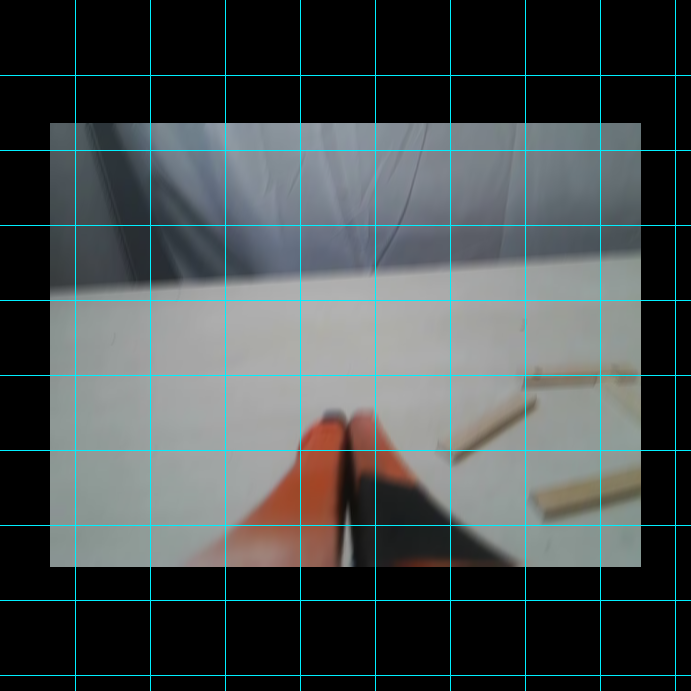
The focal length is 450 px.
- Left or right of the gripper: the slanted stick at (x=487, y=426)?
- right
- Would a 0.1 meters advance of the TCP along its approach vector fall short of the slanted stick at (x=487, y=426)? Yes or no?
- yes
